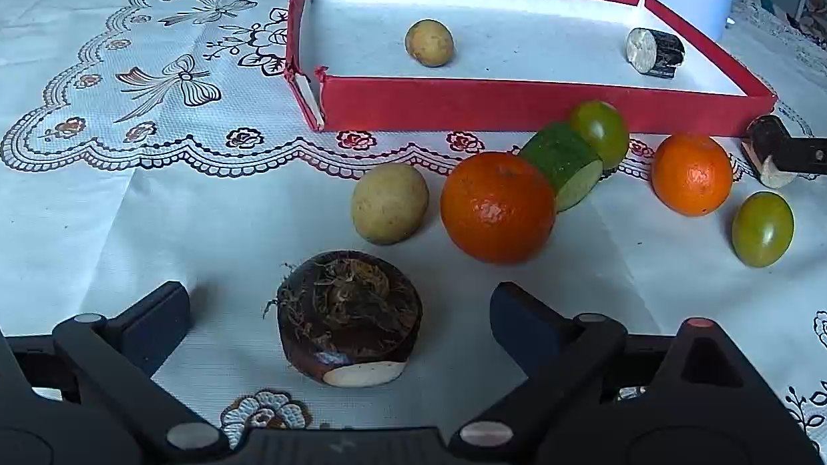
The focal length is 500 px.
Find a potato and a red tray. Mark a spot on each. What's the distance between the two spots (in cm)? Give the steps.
Potato: pixel (390, 203), depth ≈ 17.5 cm
Red tray: pixel (533, 105), depth ≈ 23.1 cm
Offset in the image plane ≈ 8.8 cm
Depth offset = 23.1 − 17.5 = 5.6 cm
Straight-line distance = √(offset in the image plane² + depth offset²) = √(8.8² + 5.6²) = 10.4 cm
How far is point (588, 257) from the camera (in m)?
0.179
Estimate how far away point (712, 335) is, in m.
0.075
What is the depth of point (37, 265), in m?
0.162
